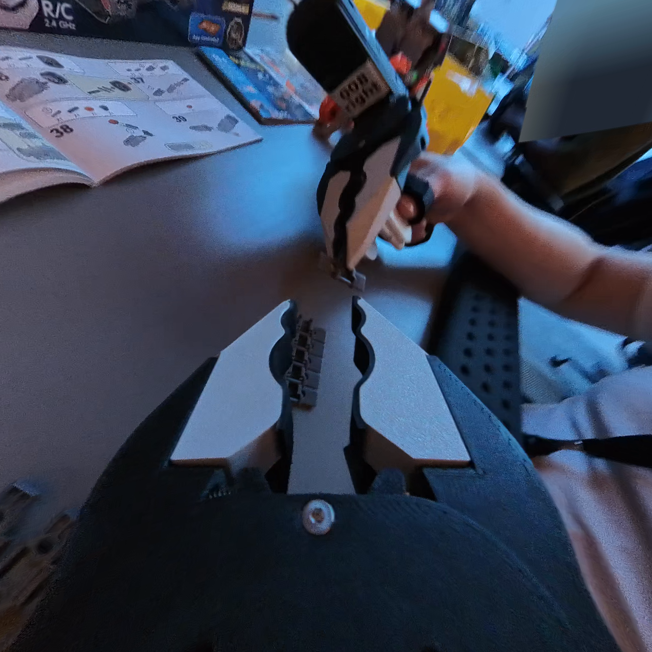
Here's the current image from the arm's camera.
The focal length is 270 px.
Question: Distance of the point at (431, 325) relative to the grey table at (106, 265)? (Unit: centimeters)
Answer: Around 26.4 centimeters, point to point.

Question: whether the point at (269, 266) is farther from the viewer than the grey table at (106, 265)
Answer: yes

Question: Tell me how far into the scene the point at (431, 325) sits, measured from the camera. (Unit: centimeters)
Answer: Estimated at 27.5 centimeters.

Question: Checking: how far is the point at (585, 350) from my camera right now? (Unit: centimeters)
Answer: Somewhere near 204.9 centimeters.

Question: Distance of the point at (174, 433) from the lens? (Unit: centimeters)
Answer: Roughly 6.9 centimeters from the viewpoint.

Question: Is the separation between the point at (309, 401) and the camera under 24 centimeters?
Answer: yes

